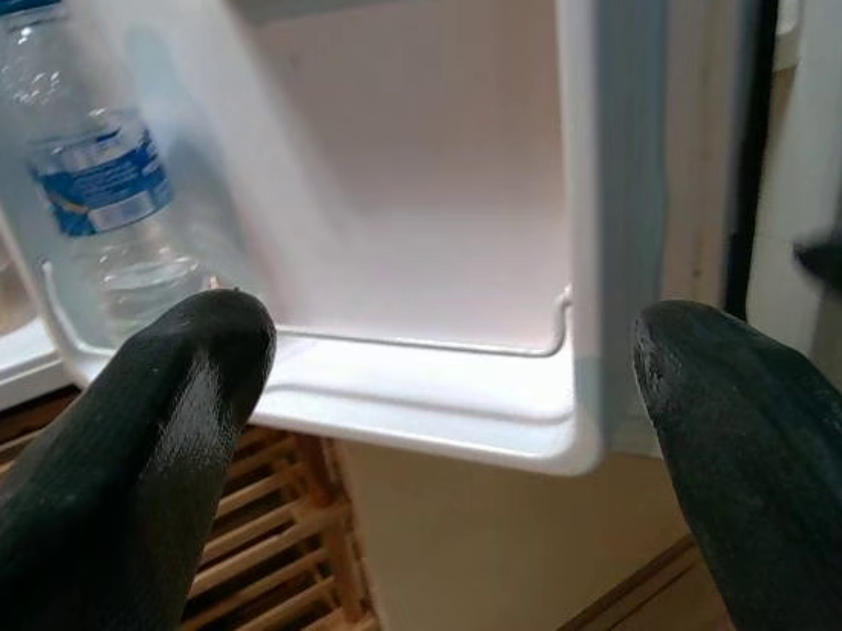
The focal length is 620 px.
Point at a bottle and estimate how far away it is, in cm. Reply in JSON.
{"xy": [90, 153], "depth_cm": 30.6}
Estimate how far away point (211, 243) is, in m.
0.356
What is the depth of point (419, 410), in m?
0.285
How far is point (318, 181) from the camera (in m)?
0.316
